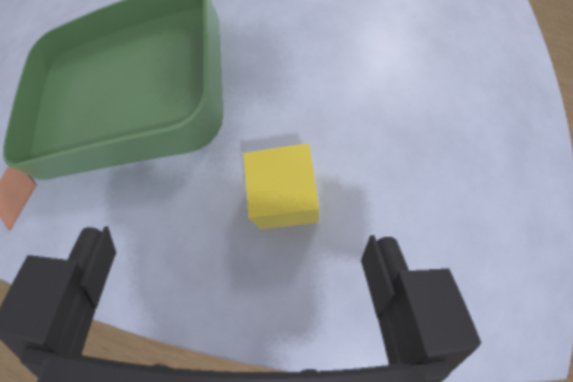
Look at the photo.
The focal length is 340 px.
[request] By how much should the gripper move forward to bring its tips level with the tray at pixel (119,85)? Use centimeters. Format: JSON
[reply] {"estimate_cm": 19.9}
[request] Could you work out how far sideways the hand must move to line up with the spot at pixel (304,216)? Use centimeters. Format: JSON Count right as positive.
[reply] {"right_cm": 3.8}
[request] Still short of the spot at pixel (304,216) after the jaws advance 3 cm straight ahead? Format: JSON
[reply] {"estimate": true}
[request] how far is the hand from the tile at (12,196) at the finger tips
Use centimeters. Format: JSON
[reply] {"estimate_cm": 28.1}
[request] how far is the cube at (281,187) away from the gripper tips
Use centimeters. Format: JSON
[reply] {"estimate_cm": 6.9}
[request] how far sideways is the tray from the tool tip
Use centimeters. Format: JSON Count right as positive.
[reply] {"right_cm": -11.6}
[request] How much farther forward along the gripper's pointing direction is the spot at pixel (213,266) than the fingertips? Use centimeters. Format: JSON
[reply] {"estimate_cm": 5.9}
